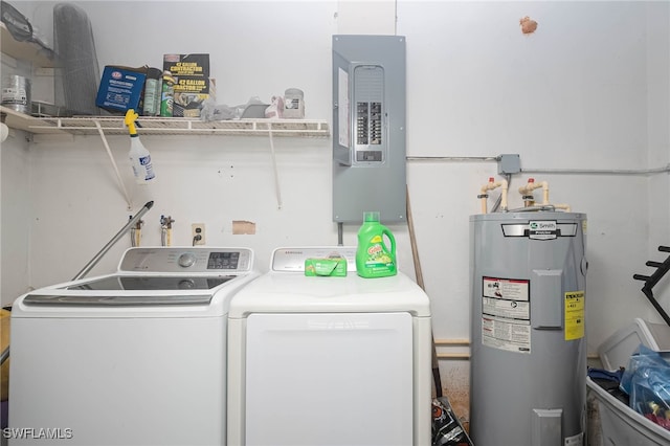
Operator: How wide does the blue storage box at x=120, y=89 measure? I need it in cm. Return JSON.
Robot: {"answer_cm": 21.2}
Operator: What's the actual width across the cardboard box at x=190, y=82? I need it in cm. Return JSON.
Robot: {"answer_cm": 16.5}
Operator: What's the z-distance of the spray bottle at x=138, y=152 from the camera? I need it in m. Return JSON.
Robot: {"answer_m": 1.339}
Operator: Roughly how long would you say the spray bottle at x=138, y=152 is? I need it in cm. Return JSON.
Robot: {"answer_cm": 30.7}
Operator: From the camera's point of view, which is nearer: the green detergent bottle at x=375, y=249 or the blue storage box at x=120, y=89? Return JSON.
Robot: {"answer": "green detergent bottle"}
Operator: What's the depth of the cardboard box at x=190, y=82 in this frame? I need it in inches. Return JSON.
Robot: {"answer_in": 56.7}
